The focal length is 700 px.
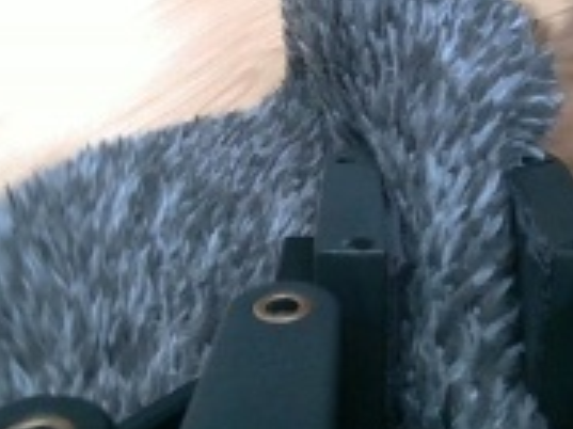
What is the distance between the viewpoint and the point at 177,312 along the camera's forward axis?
121 millimetres

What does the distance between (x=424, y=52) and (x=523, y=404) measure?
5.9 cm

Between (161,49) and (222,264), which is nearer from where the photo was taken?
(222,264)

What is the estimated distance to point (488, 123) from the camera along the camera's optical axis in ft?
0.34

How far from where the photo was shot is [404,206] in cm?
9.9

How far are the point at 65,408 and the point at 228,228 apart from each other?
2.63 inches

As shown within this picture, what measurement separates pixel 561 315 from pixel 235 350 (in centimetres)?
3.9

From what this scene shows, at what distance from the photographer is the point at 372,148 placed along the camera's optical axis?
0.361ft

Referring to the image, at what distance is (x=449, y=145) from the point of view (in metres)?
0.10

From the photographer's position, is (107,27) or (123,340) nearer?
(123,340)

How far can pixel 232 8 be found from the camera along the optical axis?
1.063 ft

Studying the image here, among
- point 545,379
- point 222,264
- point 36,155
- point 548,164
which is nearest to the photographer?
point 545,379

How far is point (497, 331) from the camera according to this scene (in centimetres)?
8.8

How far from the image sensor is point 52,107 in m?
0.30

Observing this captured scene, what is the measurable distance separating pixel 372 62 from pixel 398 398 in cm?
5.6

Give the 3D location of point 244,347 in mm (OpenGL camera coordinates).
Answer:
(-4, -13, -71)

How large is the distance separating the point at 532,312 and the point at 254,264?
5.5cm

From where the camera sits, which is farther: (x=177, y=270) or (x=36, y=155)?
(x=36, y=155)

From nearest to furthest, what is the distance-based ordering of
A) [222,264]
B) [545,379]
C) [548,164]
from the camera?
[545,379], [548,164], [222,264]

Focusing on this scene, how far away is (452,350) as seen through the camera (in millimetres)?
86

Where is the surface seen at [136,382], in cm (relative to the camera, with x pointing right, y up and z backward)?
(-2.3, -2.6, -11.3)

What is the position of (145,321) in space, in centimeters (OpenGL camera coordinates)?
(-2.3, -1.8, -12.0)
